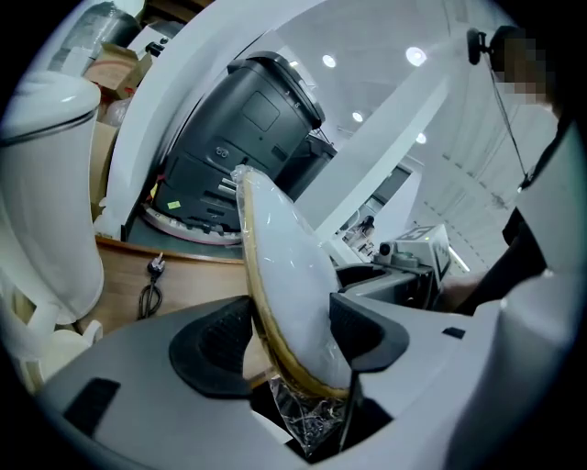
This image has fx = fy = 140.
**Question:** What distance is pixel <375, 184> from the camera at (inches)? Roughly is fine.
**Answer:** Approximately 27 in.

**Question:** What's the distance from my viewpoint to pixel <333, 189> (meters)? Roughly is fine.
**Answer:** Around 0.69 m.

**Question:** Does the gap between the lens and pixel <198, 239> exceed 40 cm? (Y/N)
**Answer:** Y.

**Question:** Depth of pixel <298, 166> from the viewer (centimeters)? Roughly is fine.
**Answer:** The depth is 104 cm.

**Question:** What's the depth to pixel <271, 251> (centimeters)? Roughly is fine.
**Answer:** About 10 cm from the camera.

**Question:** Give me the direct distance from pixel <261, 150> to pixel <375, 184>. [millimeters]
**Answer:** Approximately 635 mm.

